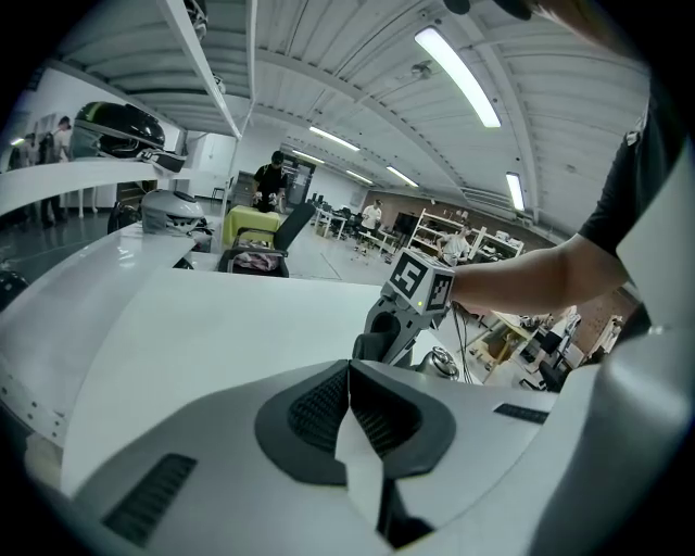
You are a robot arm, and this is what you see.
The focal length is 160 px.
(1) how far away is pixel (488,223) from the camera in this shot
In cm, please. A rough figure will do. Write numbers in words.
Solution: Three hundred twenty-four centimetres
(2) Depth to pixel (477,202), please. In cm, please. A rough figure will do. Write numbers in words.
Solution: Three hundred twenty-five centimetres
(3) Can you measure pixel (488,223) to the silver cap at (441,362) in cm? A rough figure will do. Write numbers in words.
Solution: Four hundred eighty-five centimetres
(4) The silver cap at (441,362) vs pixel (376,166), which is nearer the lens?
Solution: The silver cap at (441,362)
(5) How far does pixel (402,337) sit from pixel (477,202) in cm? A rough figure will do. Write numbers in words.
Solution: Four hundred eighty-four centimetres
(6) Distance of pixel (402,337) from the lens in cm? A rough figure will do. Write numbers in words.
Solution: Twenty-four centimetres
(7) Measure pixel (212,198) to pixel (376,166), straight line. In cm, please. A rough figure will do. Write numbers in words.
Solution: Five hundred one centimetres
